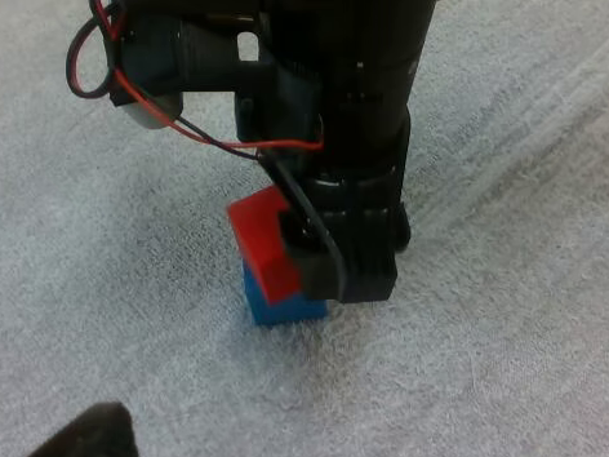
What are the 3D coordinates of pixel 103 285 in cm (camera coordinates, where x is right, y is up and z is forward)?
(-11.8, -3.4, 47.6)

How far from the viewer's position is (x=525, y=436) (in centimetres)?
39.0

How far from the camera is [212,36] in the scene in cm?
28.3

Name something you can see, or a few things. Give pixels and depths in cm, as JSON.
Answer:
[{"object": "red cube", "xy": [263, 233], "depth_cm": 37.6}, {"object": "blue cube", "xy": [272, 302], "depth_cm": 38.8}]

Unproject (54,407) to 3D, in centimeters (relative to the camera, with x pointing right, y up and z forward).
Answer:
(-13.3, -9.5, 43.4)

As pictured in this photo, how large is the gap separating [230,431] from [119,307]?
4.14 inches

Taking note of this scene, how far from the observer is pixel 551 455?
384mm

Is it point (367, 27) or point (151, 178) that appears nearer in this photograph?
point (367, 27)

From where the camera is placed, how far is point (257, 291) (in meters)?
0.417

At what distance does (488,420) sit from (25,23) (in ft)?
1.507

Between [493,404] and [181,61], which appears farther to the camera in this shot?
[493,404]

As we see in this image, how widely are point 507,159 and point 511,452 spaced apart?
0.189m

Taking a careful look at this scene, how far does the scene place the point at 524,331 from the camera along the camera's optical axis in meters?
0.423

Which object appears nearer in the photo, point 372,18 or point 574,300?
point 372,18

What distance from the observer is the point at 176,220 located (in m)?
0.498

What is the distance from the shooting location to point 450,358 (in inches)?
16.52

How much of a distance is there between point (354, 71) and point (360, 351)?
0.197 meters

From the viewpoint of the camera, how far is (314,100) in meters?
0.282
